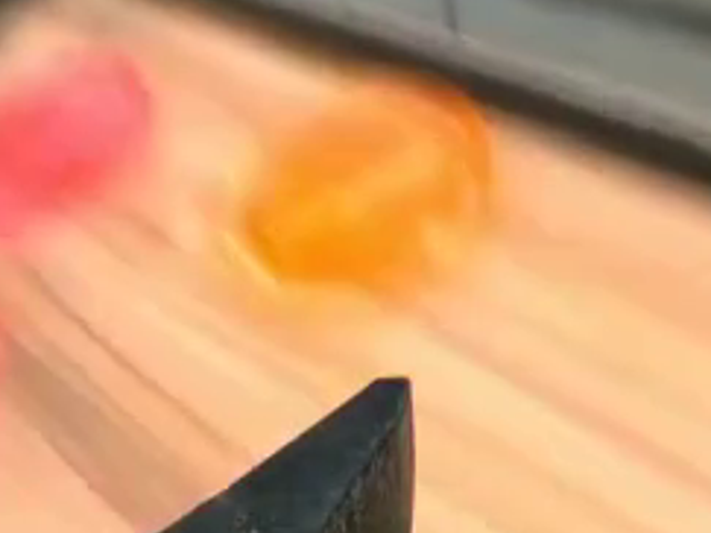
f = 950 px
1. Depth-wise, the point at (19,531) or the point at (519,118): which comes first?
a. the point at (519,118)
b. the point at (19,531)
b
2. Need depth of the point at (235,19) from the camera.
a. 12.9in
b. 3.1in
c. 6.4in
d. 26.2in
d
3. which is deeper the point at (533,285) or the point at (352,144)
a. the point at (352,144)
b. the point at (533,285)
a
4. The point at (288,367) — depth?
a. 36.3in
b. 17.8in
b
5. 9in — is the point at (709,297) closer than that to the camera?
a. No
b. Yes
a
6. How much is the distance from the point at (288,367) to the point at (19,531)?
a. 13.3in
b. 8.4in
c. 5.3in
c
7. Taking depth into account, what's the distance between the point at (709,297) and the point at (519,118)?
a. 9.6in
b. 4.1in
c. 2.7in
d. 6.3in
d
